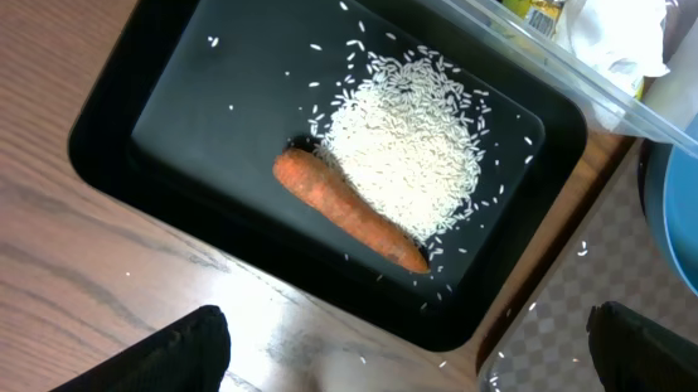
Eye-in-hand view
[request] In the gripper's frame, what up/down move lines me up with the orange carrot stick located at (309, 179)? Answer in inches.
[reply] For the arm to point straight at the orange carrot stick located at (309, 179), its up/down shift in the gripper frame is 1.5 in down.
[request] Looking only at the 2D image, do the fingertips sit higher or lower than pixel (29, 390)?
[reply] The fingertips are higher in the 2D image.
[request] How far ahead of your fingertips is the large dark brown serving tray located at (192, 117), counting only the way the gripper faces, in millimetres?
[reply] That'd be 188 mm.
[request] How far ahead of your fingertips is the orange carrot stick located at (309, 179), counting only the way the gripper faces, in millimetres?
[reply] That'd be 158 mm.
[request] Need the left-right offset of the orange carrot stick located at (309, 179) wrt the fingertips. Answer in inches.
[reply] Just about 2.4 in left.
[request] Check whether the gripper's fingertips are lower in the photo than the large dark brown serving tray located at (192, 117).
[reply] Yes.
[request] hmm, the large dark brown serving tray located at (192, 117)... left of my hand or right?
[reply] Left for the large dark brown serving tray located at (192, 117).
